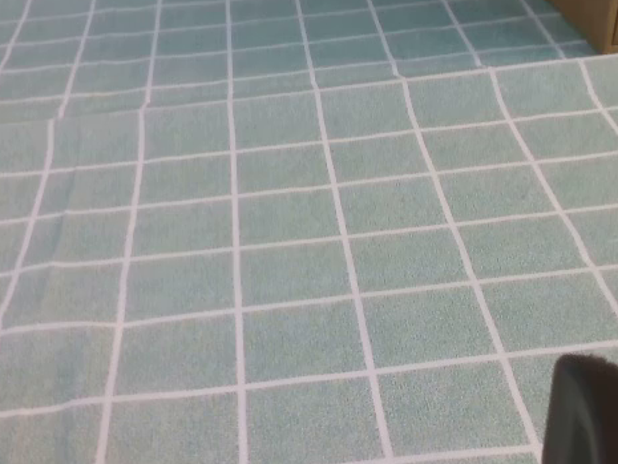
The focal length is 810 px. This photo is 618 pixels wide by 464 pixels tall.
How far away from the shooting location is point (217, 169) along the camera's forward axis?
1.298ft

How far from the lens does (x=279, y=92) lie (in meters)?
0.451

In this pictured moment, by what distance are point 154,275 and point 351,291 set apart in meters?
0.083

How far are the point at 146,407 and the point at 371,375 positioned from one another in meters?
0.080

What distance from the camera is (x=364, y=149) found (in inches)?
15.69

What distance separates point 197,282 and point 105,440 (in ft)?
0.263

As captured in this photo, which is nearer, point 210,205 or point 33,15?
point 210,205

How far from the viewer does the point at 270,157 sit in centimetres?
40.0

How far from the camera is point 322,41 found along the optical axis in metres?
0.496

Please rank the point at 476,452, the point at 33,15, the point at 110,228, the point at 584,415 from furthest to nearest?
the point at 33,15
the point at 110,228
the point at 476,452
the point at 584,415

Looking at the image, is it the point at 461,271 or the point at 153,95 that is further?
the point at 153,95

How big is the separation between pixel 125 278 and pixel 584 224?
19.4 cm

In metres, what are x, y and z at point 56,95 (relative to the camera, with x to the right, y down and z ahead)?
(-0.145, -0.079, 0.470)

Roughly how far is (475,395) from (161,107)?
0.828 ft

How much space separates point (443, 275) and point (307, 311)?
5.7 cm

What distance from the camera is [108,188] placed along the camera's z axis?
39.1 cm

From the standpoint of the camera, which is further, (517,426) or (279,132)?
(279,132)

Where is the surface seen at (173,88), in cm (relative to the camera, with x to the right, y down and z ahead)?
(-7.7, -8.2, 46.3)

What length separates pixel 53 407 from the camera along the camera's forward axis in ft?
0.942

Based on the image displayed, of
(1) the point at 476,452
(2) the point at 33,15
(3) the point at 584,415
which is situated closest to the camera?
(3) the point at 584,415

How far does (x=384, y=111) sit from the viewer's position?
42.6 cm

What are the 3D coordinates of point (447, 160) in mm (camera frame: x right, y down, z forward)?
(66, -34, 386)

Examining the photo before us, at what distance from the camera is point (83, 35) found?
531 mm
